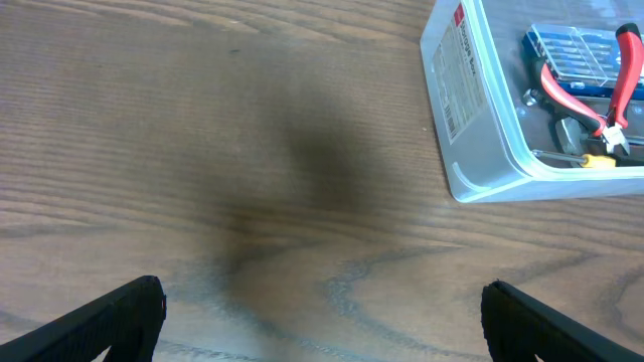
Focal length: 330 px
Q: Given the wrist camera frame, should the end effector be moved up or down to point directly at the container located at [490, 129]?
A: Up.
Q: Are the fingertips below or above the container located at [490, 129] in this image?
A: Below.
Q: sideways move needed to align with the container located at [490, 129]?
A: Right: 96 mm.
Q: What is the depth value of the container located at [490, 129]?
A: 188 mm.
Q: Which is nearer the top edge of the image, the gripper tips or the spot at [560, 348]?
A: The gripper tips.
